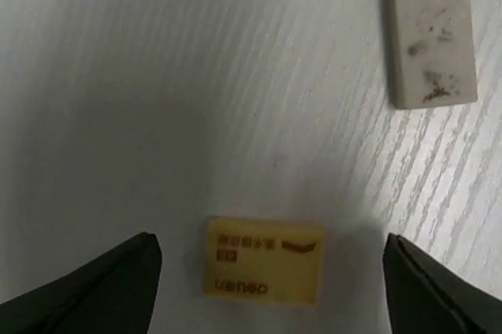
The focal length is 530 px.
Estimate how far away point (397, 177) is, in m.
0.16
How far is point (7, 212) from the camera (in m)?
0.16
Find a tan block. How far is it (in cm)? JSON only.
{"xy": [263, 256], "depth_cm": 14.8}
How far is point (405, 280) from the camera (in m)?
0.12
